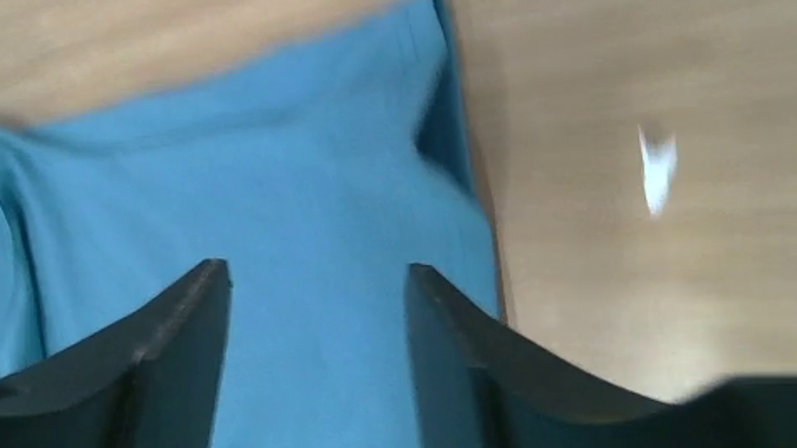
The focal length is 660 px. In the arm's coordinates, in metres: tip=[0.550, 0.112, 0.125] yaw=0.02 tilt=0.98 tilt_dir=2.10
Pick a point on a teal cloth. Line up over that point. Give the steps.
Teal cloth: at (282, 168)
Spot straight below the gripper: (482, 236)
Gap right in the image ≈ -0.089 m
Gap up in the image ≈ 0.022 m
Image right, in the arm's axes = (cos(yaw), sin(yaw)) = (cos(0.02), sin(0.02)) = (1.000, 0.020)
Image up, in the arm's axes = (-sin(yaw), cos(yaw)) = (-0.020, 1.000)
Move = gap right × image right + gap up × image up = -0.089 × (1.000, 0.020) + 0.022 × (-0.020, 1.000) = (-0.089, 0.020) m
New position = tip + move = (0.550, 0.112) + (-0.089, 0.020) = (0.461, 0.132) m
Length of the move = √((-0.089)² + 0.020²) = 0.091 m
Lined up to begin with (within 0.02 m)? 0.091 ≥ 0.02, so no
